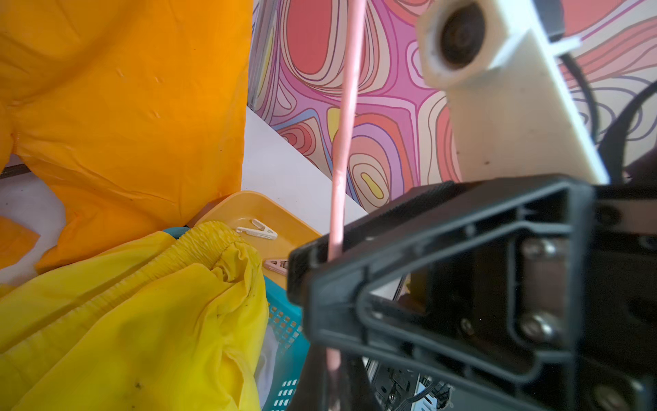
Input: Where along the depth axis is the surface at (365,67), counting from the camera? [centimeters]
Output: 58.2 cm.
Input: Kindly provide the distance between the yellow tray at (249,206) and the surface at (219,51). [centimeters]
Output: Close to 27.2 cm.
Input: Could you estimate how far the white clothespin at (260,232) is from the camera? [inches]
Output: Looks like 18.0 in.
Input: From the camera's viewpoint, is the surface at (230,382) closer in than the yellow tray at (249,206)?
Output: Yes
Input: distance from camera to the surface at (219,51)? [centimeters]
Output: About 24.6 cm from the camera.
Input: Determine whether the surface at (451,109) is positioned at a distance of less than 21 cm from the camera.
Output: Yes
